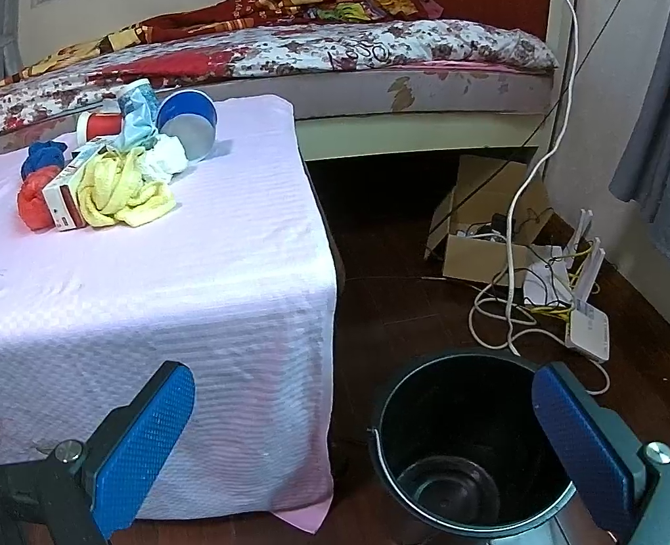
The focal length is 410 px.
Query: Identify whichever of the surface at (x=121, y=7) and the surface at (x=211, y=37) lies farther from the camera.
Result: The surface at (x=121, y=7).
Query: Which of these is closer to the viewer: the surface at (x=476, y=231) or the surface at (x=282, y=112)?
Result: Should be the surface at (x=282, y=112).
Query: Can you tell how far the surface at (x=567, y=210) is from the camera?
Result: The surface at (x=567, y=210) sits about 38.8 inches away.
